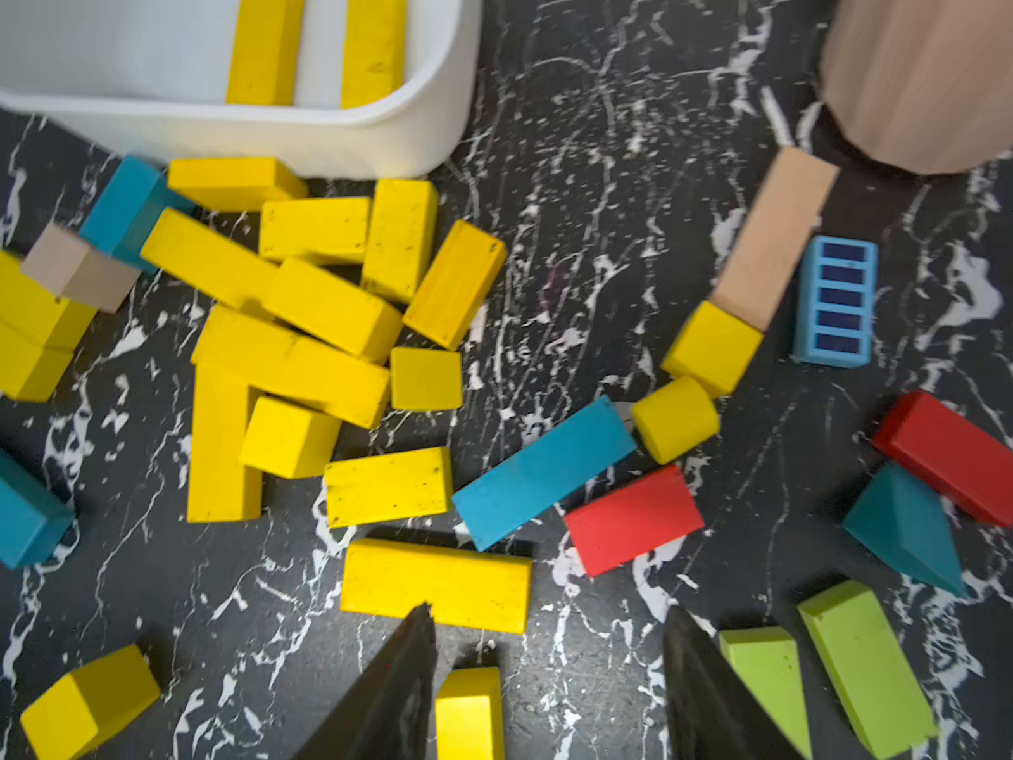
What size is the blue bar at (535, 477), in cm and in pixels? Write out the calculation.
Real size ~ 8.9 cm
Endpoints: (465, 524), (622, 421)
Size in the image = sqrt((622 - 465)**2 + (524 - 421)**2) = 188 px
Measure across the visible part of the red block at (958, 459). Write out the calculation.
Real size ~ 3.2 cm
Endpoints: (937, 490), (979, 429)
Size in the image = sqrt((979 - 937)**2 + (490 - 429)**2) = 74 px
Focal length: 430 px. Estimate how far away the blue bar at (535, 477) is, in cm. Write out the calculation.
Depth = focal length * real size / size in the image = 430 * 8.9 / 188 = 20.4 cm
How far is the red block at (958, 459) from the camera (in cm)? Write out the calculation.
Depth = focal length * real size / size in the image = 430 * 3.2 / 74 = 18.6 cm
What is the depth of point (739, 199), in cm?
23.1
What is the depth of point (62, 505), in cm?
23.6
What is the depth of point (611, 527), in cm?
20.1
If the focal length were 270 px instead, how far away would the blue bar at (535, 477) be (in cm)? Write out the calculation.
Depth = focal length * real size / size in the image = 270 * 8.9 / 188 = 12.8 cm
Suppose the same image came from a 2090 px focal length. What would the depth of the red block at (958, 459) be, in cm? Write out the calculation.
Depth = focal length * real size / size in the image = 2090 * 3.2 / 74 = 90.4 cm
